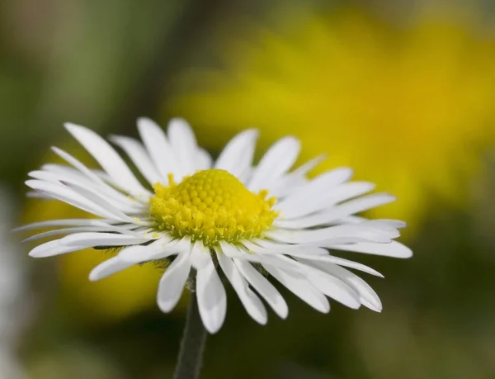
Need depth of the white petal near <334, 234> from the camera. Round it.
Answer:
6 centimeters
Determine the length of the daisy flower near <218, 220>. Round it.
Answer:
2 centimeters
